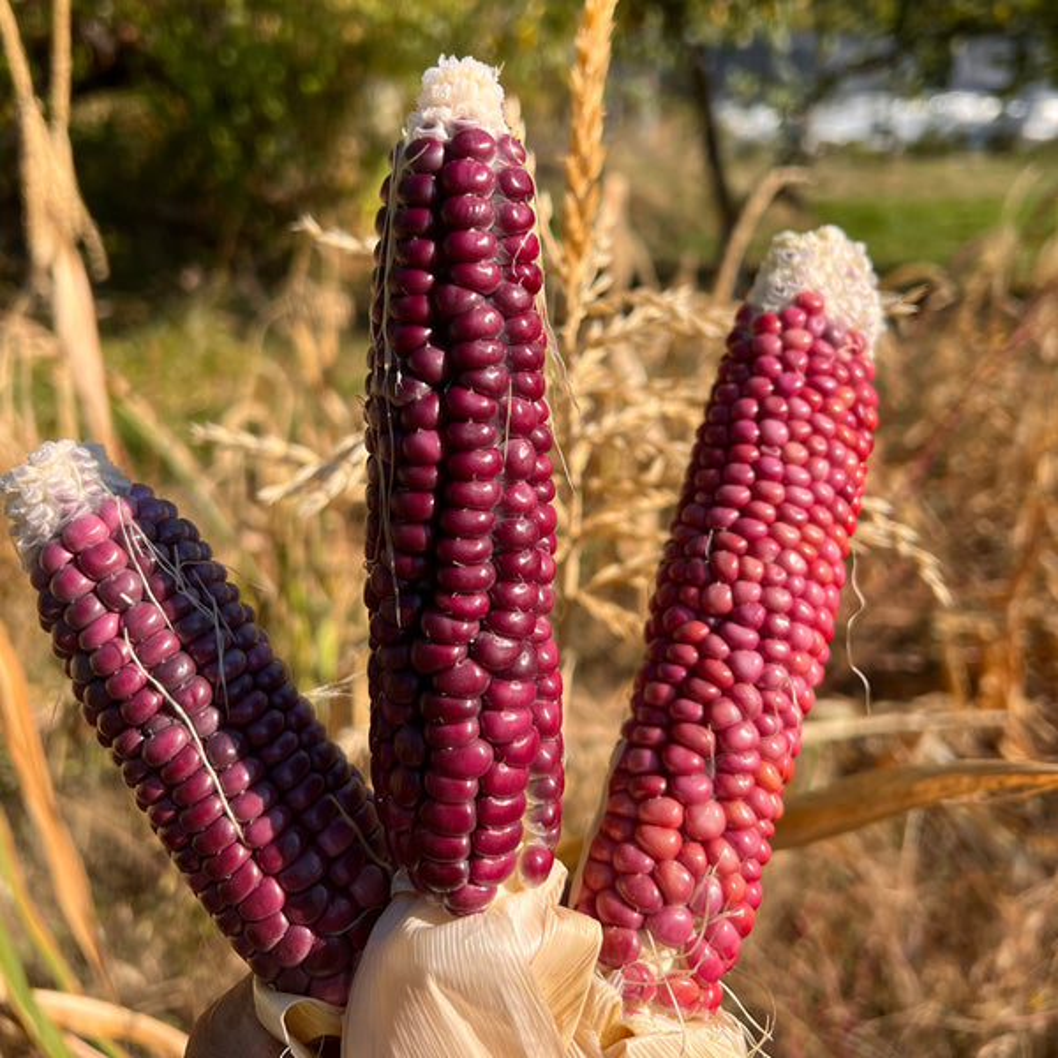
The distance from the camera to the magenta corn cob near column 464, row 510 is eleven inches.
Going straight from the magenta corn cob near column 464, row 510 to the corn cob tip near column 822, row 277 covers four inches.
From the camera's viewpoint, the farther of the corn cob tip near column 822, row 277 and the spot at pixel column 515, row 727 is the corn cob tip near column 822, row 277.
